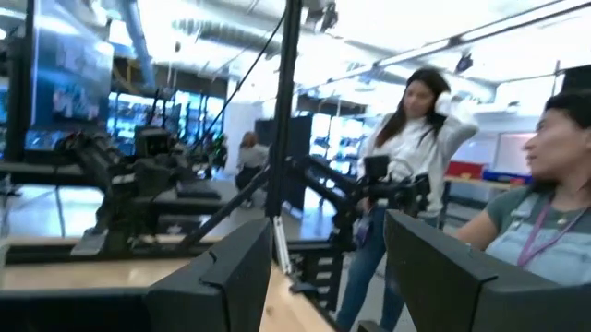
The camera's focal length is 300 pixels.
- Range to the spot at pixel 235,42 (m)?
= 3.82
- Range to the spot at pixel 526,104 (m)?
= 3.76
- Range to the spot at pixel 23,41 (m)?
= 0.78
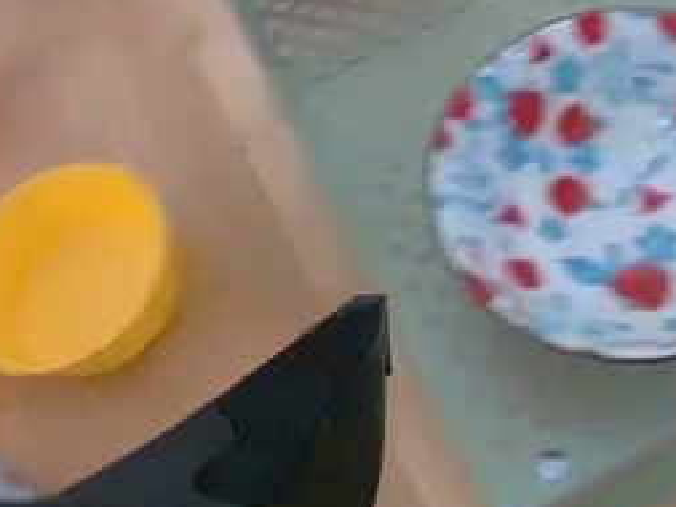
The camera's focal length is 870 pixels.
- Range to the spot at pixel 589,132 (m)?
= 0.30
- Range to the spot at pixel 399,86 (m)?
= 0.36
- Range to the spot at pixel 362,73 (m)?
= 0.37
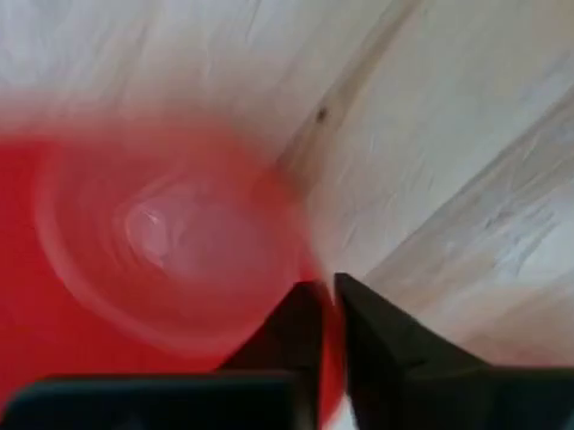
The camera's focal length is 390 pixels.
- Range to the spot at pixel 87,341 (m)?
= 0.14
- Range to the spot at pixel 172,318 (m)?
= 0.14
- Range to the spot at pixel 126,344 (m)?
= 0.14
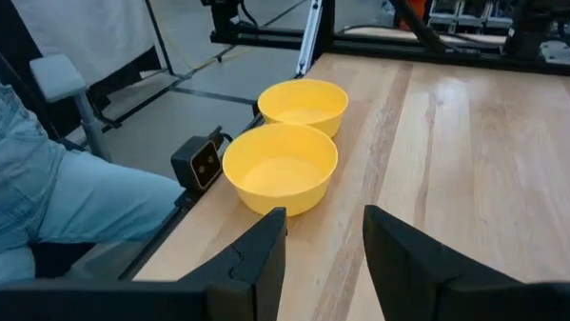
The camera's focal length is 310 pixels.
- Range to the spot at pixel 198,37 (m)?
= 3.23
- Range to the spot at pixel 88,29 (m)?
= 1.92
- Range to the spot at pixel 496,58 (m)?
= 0.54
